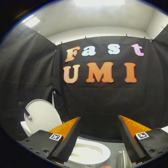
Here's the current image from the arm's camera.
Prompt: Find the distance between the spot at column 152, row 111 and the spot at column 130, row 47.
1) 54.2 cm
2) 112.2 cm
3) 26.2 cm
Response: 2

Prompt: How far would I have to move to get from the spot at column 134, row 88 to the spot at column 120, row 88 in a straight line?
1) 19.7 cm
2) 33.8 cm
Response: 1

Prompt: Determine whether the spot at column 153, row 107 is located at a distance greater than 200 cm from the camera.
1) No
2) Yes
Response: 1

Prompt: How long would a straight line from the spot at column 153, row 107 to the spot at column 89, row 38 be?
1) 164.9 cm
2) 77.1 cm
Response: 1

Prompt: What's the camera depth reading for the spot at column 152, row 111?
1) 96.7 cm
2) 147.0 cm
3) 63.6 cm
Response: 3

Prompt: Guess how far the spot at column 130, row 47 is from the lens.
1) 40.2 cm
2) 82.4 cm
Response: 2

Prompt: How far does the spot at column 120, row 88 lie from the point of view of this shot?
1) 41.6 cm
2) 88.1 cm
Response: 2

Prompt: Tell me how far into the scene the spot at column 134, row 88 sits, measured from the camera.
1) 221.8 cm
2) 132.9 cm
3) 79.6 cm
4) 47.7 cm
Response: 3

